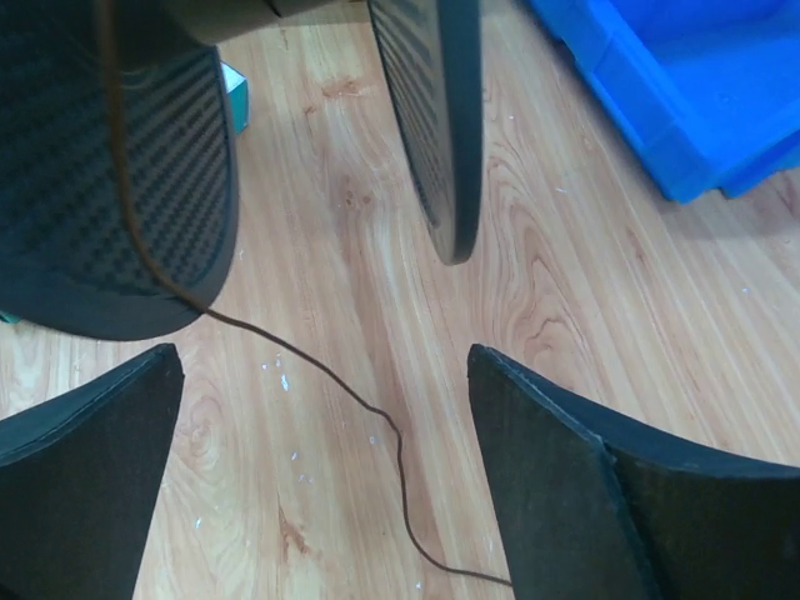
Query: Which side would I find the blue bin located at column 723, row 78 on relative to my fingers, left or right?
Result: right
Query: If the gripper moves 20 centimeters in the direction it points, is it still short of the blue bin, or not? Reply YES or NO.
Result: YES
